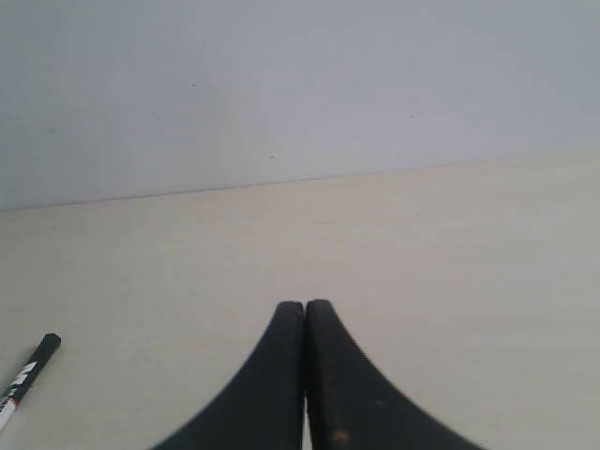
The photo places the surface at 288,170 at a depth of 67.1 centimetres.
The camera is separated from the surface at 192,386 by 35.3 centimetres.
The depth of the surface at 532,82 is 60.1 centimetres.
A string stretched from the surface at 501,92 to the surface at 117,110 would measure 51.6 centimetres.
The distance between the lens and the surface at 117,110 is 64.4 centimetres.
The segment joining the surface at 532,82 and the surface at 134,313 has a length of 55.1 centimetres.
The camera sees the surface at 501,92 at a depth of 60.7 centimetres.
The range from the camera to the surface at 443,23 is 57.8 centimetres.
